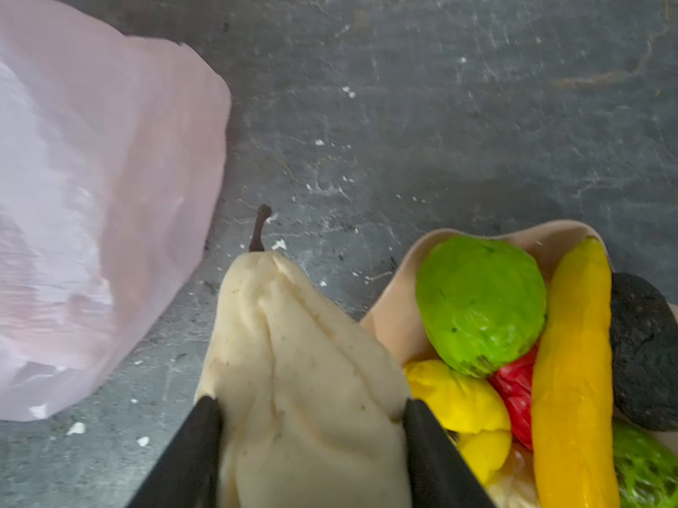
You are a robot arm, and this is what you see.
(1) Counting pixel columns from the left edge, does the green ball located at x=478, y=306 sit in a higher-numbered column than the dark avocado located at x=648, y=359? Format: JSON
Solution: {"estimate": "no"}
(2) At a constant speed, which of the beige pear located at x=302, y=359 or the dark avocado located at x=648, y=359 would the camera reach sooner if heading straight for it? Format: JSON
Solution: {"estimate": "the beige pear"}
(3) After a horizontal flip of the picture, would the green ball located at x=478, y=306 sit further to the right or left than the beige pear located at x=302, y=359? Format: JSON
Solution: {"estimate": "left"}
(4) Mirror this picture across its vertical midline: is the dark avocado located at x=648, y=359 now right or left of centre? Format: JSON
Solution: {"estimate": "left"}
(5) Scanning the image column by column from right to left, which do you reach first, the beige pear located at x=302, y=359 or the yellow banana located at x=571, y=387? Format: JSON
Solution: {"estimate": "the yellow banana"}
